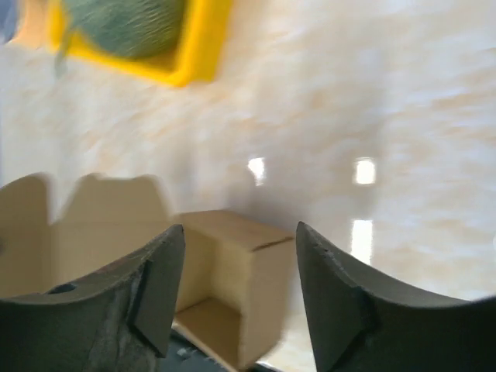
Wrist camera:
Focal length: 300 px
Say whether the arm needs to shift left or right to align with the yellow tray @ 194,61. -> Left
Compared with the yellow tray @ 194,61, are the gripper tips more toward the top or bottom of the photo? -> Bottom
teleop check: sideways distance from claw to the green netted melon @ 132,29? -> 100 mm left
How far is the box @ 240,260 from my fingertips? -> ~188 mm
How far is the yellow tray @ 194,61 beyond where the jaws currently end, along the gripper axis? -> ~184 mm
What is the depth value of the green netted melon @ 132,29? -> ~272 mm
